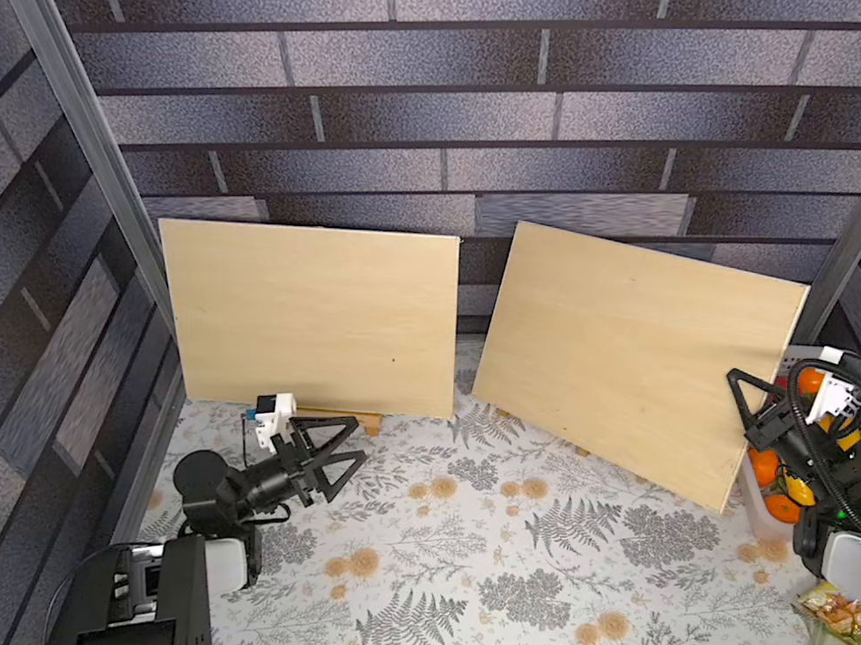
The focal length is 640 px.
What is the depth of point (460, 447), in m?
1.082
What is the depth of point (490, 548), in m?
0.957
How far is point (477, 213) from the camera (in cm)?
107.6
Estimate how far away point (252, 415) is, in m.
0.824
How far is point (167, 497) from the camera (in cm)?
101.5
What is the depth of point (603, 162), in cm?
100.4
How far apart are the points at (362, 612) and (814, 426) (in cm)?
63.2
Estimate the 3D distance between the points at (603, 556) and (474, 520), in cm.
20.2
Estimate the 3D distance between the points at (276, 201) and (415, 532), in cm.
58.2
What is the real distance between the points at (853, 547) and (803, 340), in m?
0.734
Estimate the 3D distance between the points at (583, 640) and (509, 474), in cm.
28.4
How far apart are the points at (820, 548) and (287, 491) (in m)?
0.603
